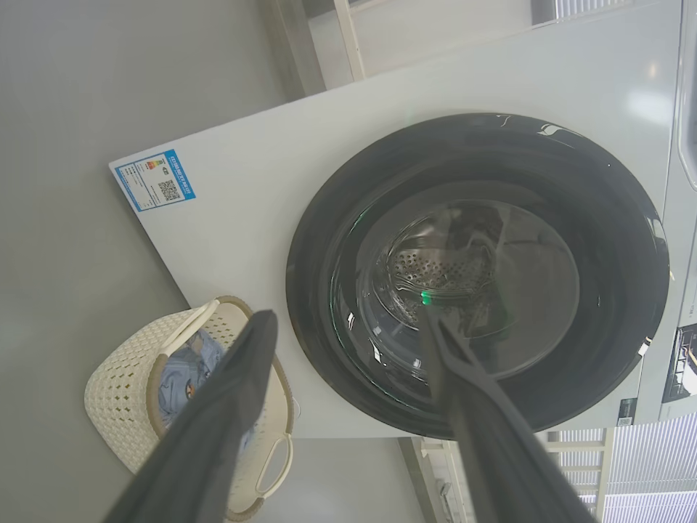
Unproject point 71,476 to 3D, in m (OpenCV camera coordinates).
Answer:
(-0.327, 0.253, 0.403)

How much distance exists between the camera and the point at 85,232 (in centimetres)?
48.2

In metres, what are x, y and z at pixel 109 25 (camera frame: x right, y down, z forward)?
(-0.384, -0.382, 0.584)

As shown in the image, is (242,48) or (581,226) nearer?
(581,226)

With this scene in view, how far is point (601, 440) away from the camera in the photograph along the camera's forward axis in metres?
1.656

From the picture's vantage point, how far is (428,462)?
2.018 metres

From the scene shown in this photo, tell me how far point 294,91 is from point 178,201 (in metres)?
0.756

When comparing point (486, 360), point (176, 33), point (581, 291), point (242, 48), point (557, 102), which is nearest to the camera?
point (557, 102)

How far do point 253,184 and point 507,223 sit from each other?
1.089 feet

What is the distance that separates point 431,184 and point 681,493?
118.61 inches

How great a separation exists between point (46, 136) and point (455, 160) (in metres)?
0.508

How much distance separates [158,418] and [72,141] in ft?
1.275

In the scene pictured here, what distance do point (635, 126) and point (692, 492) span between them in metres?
2.963

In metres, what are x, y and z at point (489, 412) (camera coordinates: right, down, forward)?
(0.026, 0.027, 0.062)

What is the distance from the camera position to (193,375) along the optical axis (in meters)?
0.511

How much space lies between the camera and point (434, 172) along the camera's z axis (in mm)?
407

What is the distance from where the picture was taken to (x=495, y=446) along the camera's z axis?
58 mm

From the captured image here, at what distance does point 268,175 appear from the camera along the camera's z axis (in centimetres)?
46.6

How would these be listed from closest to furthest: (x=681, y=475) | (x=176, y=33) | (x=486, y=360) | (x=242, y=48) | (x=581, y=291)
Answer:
1. (x=581, y=291)
2. (x=486, y=360)
3. (x=176, y=33)
4. (x=242, y=48)
5. (x=681, y=475)

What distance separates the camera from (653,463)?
1959mm

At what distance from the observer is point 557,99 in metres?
0.365

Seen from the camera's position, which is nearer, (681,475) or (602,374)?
(602,374)
